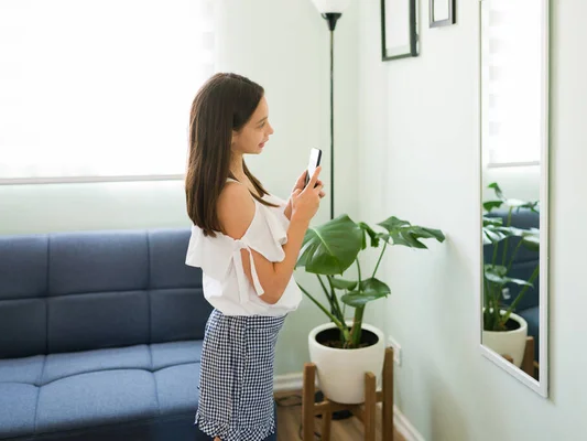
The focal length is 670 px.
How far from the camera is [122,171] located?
9.58 feet

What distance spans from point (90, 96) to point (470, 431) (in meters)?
2.01

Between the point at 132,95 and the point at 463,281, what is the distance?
63.4 inches

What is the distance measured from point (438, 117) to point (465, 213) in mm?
376

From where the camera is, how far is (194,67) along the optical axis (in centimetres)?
294

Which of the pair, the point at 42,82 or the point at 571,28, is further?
the point at 42,82

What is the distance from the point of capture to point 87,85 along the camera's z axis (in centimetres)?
285

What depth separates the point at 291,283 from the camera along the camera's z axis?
190 cm

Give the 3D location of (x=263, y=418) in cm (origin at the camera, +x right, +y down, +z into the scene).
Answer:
(-8, 55, 186)

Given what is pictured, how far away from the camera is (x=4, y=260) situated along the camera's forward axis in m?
2.64

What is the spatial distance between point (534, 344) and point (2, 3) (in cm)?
239

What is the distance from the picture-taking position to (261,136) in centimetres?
178

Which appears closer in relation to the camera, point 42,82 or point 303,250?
point 303,250

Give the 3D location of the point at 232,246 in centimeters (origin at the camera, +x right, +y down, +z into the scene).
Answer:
(-16, 7, 176)

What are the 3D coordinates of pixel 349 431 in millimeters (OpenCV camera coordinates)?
(235, 884, 2799)

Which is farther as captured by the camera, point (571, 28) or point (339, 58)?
point (339, 58)

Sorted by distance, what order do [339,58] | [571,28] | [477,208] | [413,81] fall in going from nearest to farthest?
[571,28] < [477,208] < [413,81] < [339,58]

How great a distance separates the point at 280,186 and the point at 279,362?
2.77ft

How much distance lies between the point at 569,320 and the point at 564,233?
217 mm

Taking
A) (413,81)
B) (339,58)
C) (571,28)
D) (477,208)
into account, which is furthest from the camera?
(339,58)

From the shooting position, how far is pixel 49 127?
9.28ft

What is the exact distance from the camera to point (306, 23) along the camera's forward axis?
121 inches

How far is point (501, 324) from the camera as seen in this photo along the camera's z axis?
1.97m
